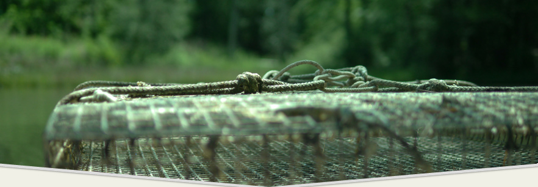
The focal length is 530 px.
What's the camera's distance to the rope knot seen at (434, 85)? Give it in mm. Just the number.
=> 687
